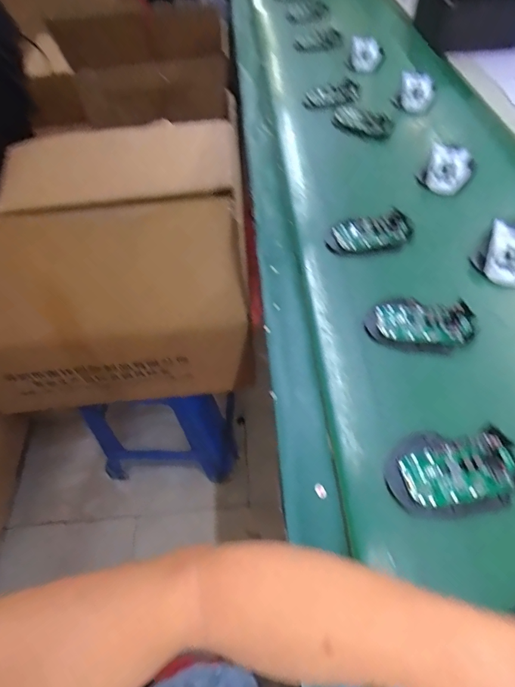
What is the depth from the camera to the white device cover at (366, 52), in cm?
86.1
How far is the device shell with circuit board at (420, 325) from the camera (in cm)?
45.5
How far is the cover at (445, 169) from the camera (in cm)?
60.2
